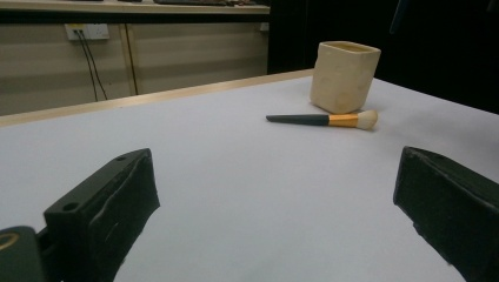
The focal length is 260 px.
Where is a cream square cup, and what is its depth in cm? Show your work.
Pixel: (347, 59)
Opposite edges: (314, 70), (370, 84)
Size in pixels = sqrt((370 - 314)^2 + (84 - 70)^2) = 58 px
Physical size: about 9.6 cm
Distance = focal length * physical size / size in pixels = 260 * 9.6 / 58 = 43.0 cm
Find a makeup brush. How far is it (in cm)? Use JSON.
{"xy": [363, 120], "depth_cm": 39.6}
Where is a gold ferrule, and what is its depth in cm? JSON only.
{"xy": [345, 120], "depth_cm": 40.0}
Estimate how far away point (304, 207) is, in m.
0.251
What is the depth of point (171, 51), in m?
1.496
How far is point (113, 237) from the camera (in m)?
0.068
